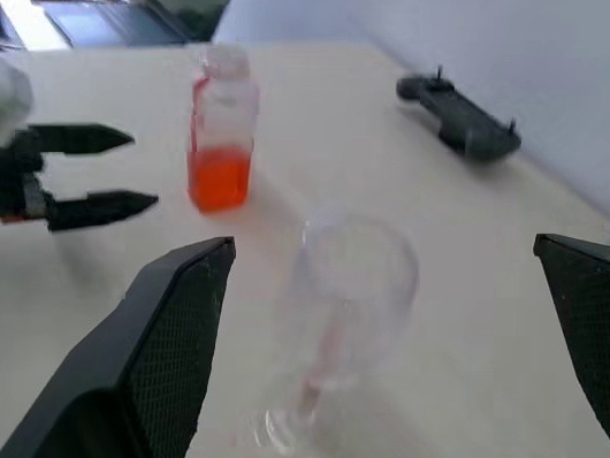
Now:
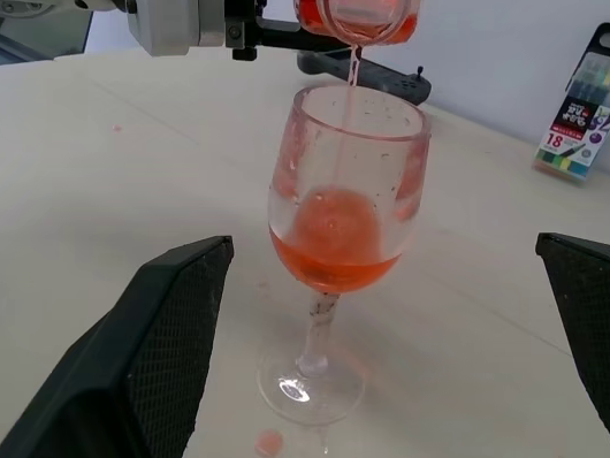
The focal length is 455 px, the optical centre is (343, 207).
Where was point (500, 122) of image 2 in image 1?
[587, 192]
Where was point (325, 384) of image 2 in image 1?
[308, 435]
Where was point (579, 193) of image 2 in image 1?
out of view
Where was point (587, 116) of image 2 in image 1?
out of view
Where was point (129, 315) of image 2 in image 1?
on the gripper
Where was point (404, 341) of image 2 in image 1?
[392, 414]
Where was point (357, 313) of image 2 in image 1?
[360, 374]
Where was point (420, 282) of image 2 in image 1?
[431, 357]
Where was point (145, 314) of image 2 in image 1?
on the gripper
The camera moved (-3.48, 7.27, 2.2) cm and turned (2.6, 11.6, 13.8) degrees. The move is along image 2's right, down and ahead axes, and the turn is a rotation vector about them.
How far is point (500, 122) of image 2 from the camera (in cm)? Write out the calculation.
Match in image 1: (587, 192)
Lens distortion: small
Without the rotation = (587, 192) rotated by (-2.6, -11.6, -13.8) degrees = (472, 170)
Disparity in y = 170 - 122 = 48 px
Pixels from centre = 170 - 207 = -37 px
Depth = (focal length · move down - pixels from centre · move ahead) / disparity = (455 · 7.27 - (-37) · 2.2) / 48 = (3307.85 - (-81.4)) / 48 = 3389.25 / 48 = 70.6 cm
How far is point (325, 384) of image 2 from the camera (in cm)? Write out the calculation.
Match in image 1: (308, 435)
Lens distortion: small
Without the rotation = (308, 435) rotated by (-2.6, -11.6, -13.8) degrees = (273, 481)
Disparity in y = 481 - 384 = 97 px
Pixels from centre = 481 - 207 = 274 px
Depth = (focal length · move down - pixels from centre · move ahead) / disparity = (455 · 7.27 - 274 · 2.2) / 97 = (3307.85 - 602.8) / 97 = 2705.05 / 97 = 27.9 cm
